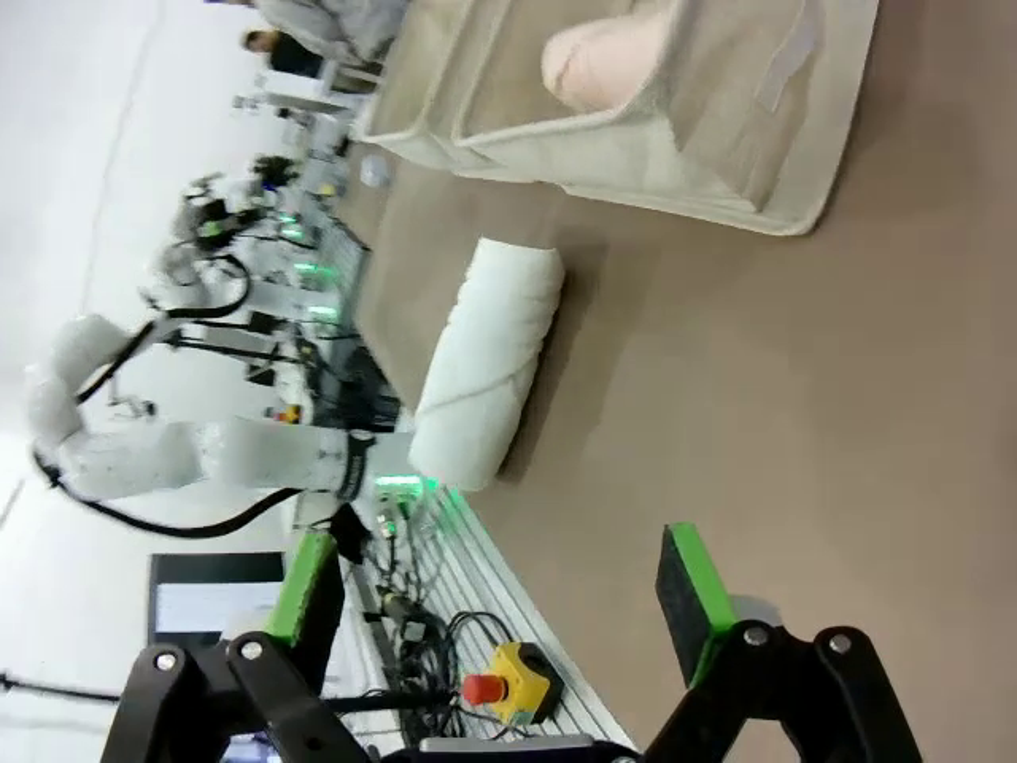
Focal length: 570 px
How far would I have to move to get from the white towel at column 482, row 372 to the red button at column 482, row 690 in a straight line, in meters? Round it. Number only.
0.38
What does the white towel at column 482, row 372 measure across, in meters? Round it. Number only.
0.08
What does the white towel at column 482, row 372 measure lengthwise, in meters? Round it. Number only.
0.21
Find the distance between the white towel at column 482, row 372 and the camera. In meters, please. Round it. Number only.
0.45
